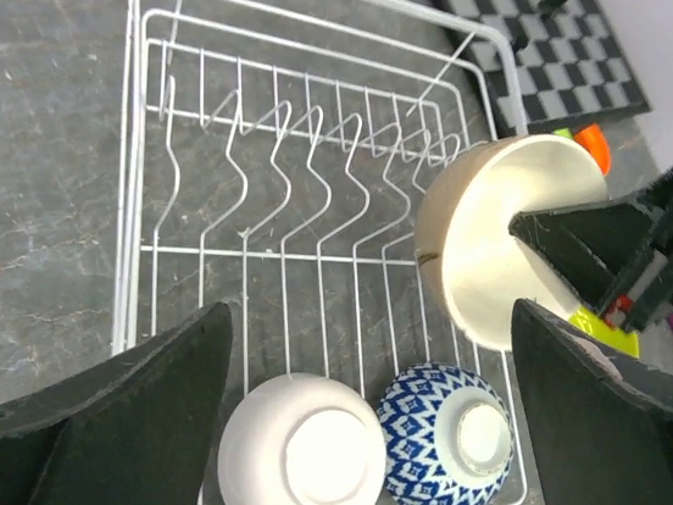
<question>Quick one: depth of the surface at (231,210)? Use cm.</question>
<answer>42.2 cm</answer>
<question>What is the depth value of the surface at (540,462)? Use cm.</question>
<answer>12.1 cm</answer>
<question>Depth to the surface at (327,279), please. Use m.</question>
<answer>0.440 m</answer>
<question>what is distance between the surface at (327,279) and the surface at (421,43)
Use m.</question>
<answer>0.307 m</answer>
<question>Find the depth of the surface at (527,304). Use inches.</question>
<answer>5.4 in</answer>
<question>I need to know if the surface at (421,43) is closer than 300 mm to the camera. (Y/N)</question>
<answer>N</answer>
